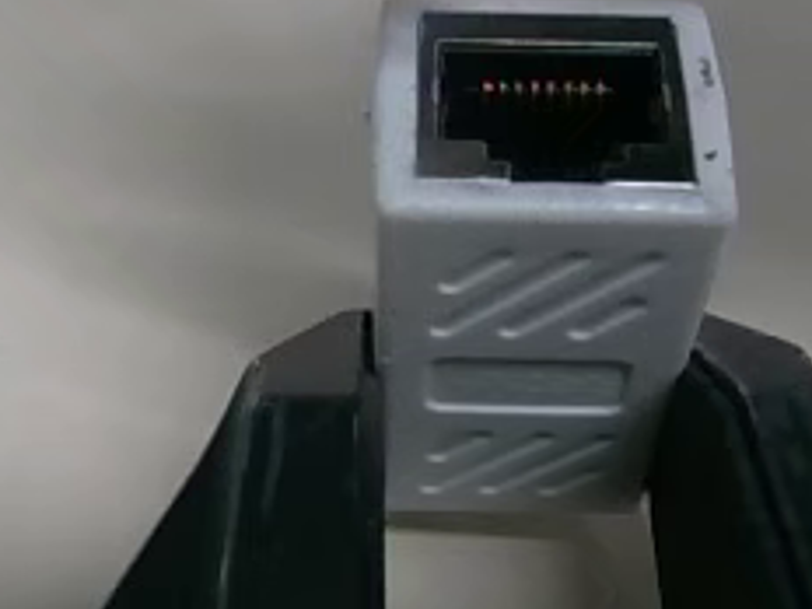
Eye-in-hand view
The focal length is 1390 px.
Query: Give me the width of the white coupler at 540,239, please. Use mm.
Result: 20 mm.
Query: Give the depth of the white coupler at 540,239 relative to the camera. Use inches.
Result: 3.2 in.
